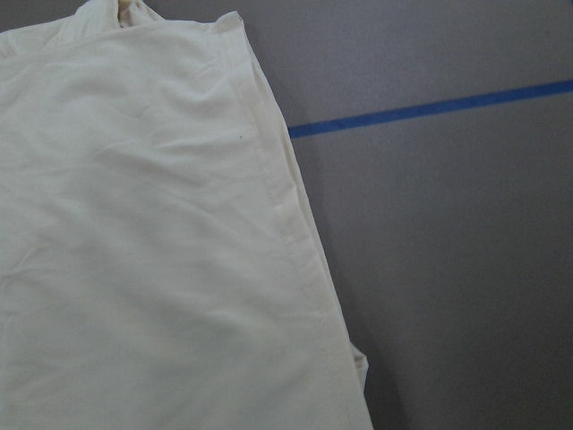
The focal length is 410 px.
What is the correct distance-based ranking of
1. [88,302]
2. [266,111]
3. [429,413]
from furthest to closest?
[266,111], [88,302], [429,413]

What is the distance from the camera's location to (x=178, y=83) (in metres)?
0.335

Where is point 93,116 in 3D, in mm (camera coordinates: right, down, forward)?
(-154, -77, 329)

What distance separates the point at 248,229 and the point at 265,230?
12mm

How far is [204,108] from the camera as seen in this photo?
325mm

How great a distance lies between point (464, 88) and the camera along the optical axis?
0.315m

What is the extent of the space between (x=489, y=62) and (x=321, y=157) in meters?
0.152

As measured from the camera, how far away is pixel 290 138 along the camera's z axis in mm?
314

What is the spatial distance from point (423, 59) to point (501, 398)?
245 mm

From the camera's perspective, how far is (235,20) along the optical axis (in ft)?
1.153

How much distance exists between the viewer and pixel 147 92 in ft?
1.097

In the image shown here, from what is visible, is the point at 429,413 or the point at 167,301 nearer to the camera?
the point at 429,413

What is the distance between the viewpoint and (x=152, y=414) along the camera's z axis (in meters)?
0.252

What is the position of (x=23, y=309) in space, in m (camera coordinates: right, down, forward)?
(-0.174, 0.063, 0.272)

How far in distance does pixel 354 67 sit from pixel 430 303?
18.8 centimetres

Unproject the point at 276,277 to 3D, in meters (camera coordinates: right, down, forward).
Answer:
(-0.008, 0.042, 0.275)

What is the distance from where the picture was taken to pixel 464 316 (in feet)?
0.858

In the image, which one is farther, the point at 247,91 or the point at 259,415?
the point at 247,91

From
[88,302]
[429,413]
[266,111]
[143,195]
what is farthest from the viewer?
[266,111]

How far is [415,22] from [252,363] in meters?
0.290

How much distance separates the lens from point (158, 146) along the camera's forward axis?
0.313 m

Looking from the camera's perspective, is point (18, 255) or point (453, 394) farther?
point (18, 255)

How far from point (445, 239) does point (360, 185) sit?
6.8cm
